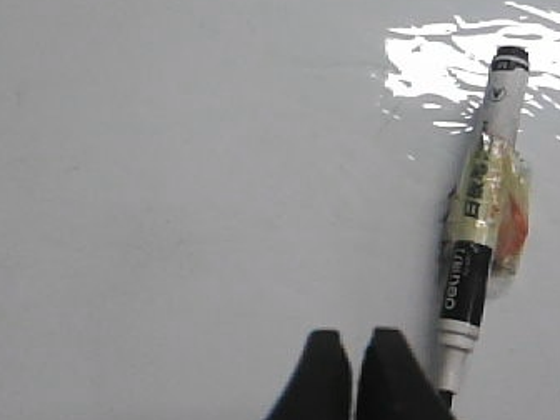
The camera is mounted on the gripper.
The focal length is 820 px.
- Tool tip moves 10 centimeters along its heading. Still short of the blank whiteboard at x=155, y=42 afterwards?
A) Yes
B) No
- A
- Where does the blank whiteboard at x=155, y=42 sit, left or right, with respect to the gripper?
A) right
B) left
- B
